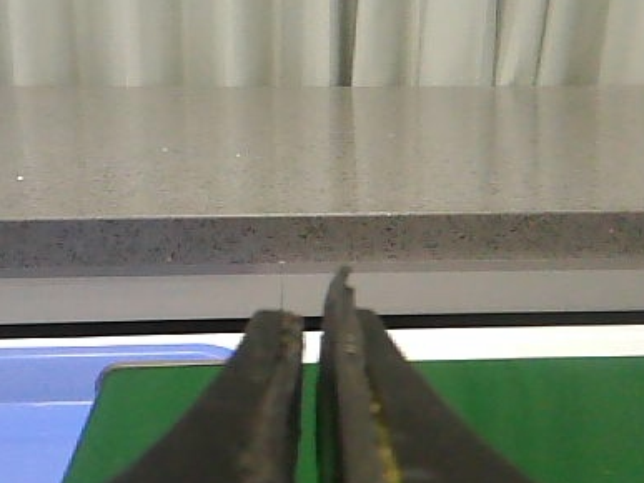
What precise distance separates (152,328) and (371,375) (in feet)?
1.871

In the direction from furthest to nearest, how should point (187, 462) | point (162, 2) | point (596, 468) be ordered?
point (162, 2)
point (596, 468)
point (187, 462)

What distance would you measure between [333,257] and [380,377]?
0.526 meters

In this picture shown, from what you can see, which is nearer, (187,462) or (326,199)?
(187,462)

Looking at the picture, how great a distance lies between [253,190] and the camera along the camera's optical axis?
0.670 metres

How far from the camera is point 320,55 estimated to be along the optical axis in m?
1.183

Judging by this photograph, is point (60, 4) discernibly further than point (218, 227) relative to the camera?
Yes

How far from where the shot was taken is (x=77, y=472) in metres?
0.373

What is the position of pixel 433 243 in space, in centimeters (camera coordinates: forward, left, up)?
(62.1, -8.5, -0.2)

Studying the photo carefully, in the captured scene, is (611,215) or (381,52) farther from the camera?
(381,52)

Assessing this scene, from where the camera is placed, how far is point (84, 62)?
1202 mm

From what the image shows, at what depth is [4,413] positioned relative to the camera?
52.7cm

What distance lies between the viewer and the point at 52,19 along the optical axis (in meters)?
1.167

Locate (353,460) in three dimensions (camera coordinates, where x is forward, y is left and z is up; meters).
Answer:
(0.086, -0.003, -0.022)

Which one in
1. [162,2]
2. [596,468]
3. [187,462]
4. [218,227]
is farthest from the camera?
[162,2]

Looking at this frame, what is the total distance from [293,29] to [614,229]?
69.0cm

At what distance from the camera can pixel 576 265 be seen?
633 mm

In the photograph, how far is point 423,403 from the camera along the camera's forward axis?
0.091 meters

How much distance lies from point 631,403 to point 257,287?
0.305 m

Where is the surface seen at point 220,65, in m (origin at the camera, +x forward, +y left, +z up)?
(1.184, 0.150, 0.258)

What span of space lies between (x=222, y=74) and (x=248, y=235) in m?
0.629

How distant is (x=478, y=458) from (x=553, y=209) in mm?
564

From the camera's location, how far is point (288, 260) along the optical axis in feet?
2.047
